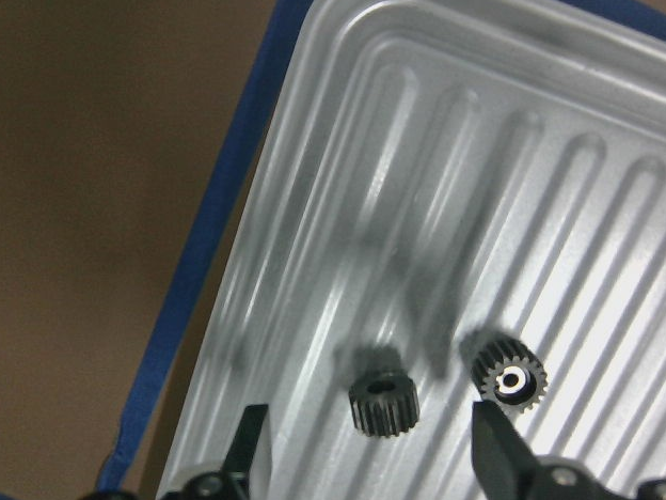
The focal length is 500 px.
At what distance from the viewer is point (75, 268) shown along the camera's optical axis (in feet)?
0.542

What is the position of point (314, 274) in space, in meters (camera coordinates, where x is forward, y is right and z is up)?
(0.161, -0.006, -0.008)

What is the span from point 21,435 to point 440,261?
0.163 meters

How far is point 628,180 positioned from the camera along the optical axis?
0.150m

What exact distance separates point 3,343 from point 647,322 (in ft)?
0.712

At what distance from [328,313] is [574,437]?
95 mm

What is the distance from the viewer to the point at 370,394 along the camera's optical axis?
0.515ft

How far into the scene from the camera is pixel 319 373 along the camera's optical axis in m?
0.169

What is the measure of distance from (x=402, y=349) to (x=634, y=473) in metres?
0.094

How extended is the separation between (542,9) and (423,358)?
0.110 meters

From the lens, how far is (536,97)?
14.6 centimetres

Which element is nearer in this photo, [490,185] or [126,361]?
[490,185]

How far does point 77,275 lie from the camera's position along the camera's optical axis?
0.166 metres

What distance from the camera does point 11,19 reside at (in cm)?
14.8

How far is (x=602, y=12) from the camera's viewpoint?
0.141 meters

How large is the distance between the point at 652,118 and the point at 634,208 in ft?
0.089

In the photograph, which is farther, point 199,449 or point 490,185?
point 199,449

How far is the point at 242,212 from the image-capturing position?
0.519ft

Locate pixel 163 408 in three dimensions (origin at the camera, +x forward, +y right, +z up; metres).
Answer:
(0.176, -0.060, -0.056)

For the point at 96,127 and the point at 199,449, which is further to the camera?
the point at 199,449

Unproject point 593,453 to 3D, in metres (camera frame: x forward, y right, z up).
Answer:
(0.172, 0.090, -0.070)
